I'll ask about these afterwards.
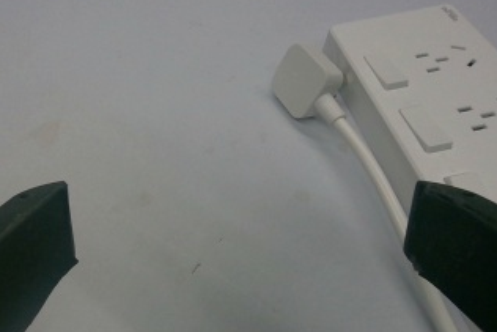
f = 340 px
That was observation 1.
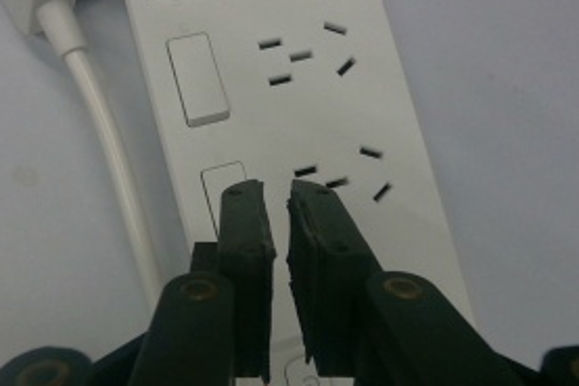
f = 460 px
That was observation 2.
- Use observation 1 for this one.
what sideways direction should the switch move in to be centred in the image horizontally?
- left
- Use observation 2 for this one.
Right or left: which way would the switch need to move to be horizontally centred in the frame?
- right
